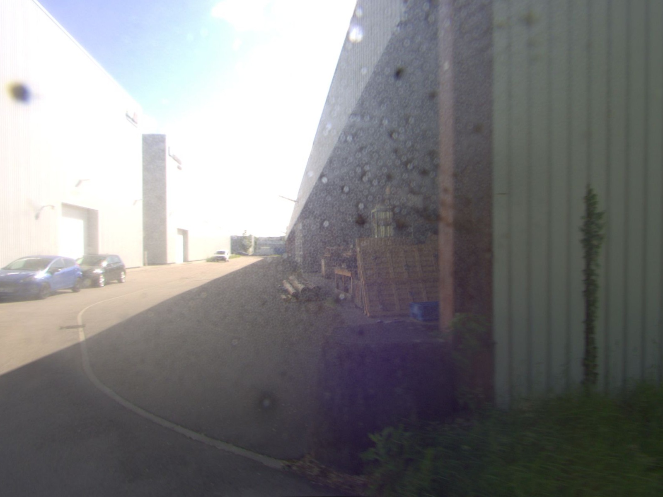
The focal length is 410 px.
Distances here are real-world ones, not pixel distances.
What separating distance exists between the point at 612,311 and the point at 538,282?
2.43 ft

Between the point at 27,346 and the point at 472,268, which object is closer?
the point at 472,268

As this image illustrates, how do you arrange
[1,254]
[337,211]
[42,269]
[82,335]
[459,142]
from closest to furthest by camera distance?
[459,142] < [82,335] < [42,269] < [1,254] < [337,211]

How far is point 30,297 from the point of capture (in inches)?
566

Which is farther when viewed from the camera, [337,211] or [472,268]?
[337,211]

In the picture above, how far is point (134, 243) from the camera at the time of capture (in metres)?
35.8

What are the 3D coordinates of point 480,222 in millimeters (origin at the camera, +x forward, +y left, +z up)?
(3482, -1272, 209)

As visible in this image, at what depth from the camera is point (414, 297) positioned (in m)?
8.86

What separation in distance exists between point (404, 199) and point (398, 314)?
384 centimetres

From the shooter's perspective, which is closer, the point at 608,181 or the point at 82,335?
the point at 608,181

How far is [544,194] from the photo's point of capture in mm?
3458

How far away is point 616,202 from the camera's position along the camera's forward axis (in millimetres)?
3562

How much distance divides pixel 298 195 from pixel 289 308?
2113 centimetres

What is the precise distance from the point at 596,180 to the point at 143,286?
19829mm

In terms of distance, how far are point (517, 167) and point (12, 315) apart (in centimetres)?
1247

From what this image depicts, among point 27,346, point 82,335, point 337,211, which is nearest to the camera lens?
point 27,346

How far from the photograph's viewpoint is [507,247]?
3416 millimetres

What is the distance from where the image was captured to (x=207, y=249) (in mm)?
71485

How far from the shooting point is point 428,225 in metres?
11.8

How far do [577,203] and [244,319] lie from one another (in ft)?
23.0

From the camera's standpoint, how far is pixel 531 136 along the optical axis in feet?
11.3

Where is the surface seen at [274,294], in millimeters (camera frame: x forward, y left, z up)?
(13863, 1957, -1512)

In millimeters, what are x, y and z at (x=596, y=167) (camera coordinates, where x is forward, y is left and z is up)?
(3542, -2280, 670)
